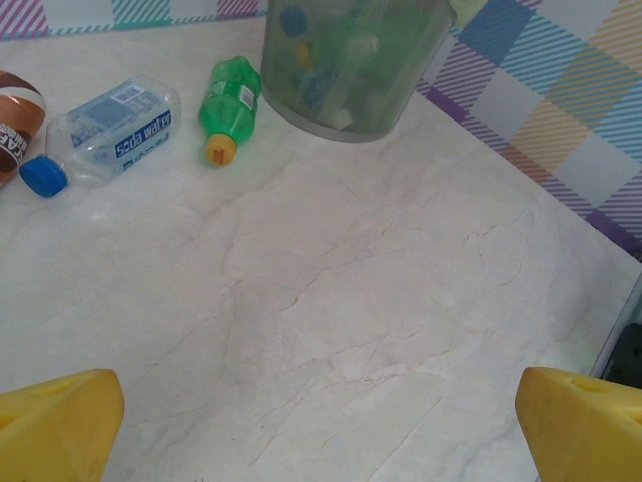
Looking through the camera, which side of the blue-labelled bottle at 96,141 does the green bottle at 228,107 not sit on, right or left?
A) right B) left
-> B
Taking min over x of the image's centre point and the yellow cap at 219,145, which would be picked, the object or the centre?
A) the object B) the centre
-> A
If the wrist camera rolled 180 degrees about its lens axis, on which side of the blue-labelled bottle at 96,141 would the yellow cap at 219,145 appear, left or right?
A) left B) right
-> A
